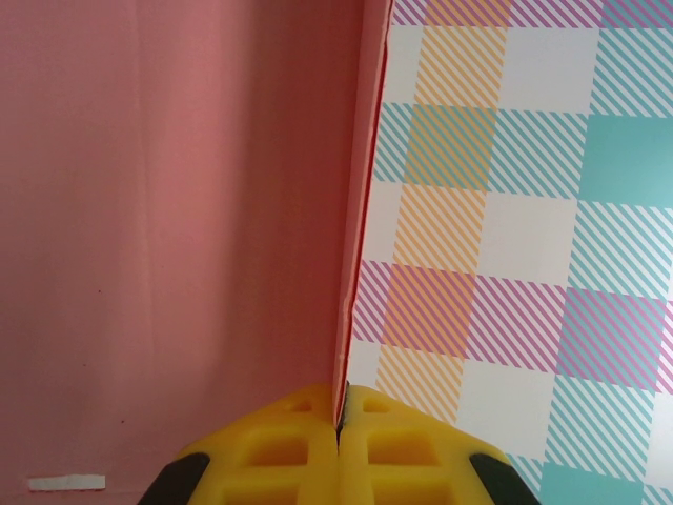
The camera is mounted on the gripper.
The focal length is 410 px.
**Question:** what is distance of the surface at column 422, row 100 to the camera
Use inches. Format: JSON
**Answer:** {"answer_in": 17.6}

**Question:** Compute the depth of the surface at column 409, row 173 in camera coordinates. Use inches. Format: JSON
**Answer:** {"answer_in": 17.6}

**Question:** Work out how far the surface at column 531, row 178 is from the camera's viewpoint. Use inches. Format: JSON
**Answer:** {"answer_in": 16.6}

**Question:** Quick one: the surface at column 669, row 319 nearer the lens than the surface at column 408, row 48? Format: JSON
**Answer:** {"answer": true}

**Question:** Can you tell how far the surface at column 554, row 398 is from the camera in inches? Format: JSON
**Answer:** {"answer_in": 16.1}

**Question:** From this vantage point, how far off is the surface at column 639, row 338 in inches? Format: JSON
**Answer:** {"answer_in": 15.5}

